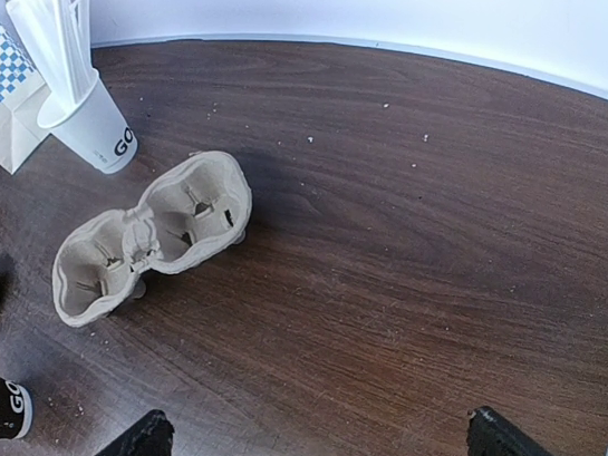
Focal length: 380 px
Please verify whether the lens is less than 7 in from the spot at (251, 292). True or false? false
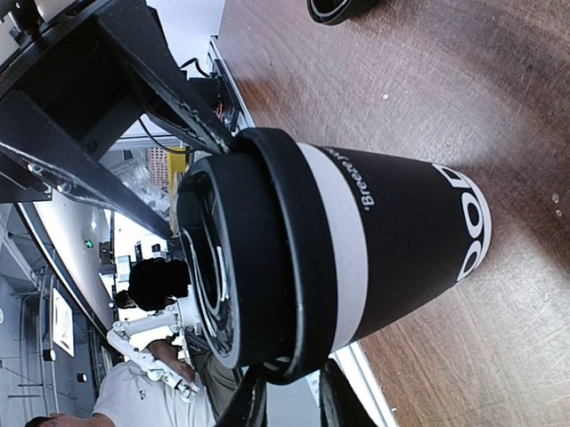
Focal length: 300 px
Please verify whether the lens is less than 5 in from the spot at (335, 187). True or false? true
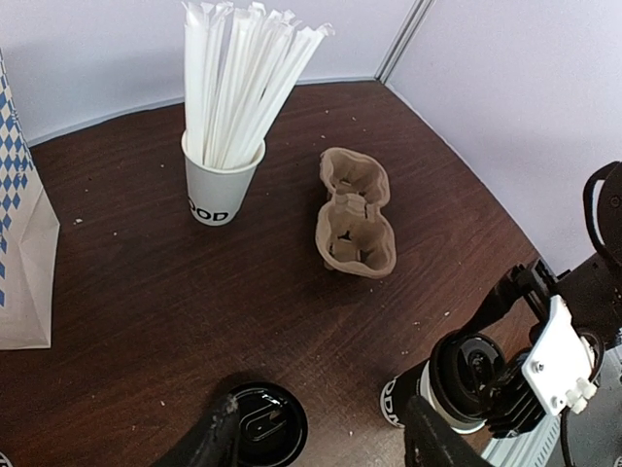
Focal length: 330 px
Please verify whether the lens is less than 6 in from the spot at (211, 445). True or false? true
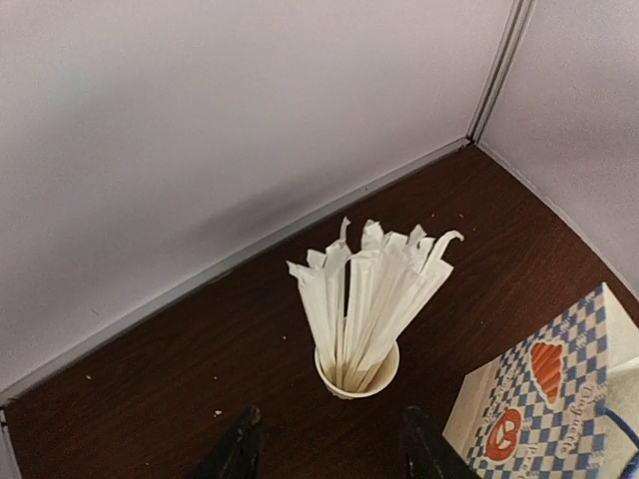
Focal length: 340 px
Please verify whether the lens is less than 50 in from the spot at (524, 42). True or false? true
